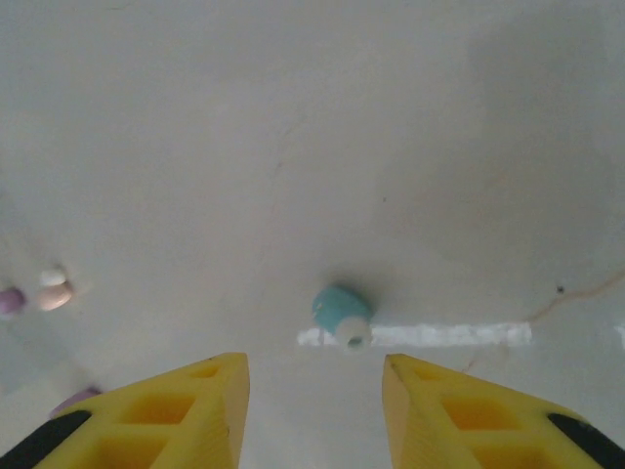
Compute the depth of the spot at pixel [339, 157] in camera coordinates. [mm]
123 mm
Looking at this photo, is the spot at pixel [42, 256] or the white tape strip seen at [438, 335] farther from where the picture was taken?
the spot at pixel [42, 256]
Which has more distance from the camera: the spot at pixel [250, 304] or the spot at pixel [604, 162]?
the spot at pixel [250, 304]
Taking depth into account, what's the distance between the white tape strip seen at [438, 335] and the spot at pixel [339, 157] (mm)?
69 mm
camera to the spot at pixel [261, 231] distance pls
[mm]
147 mm
How far do you reckon the spot at pixel [261, 231] is from the spot at pixel [42, 256] (mm)?
165 mm
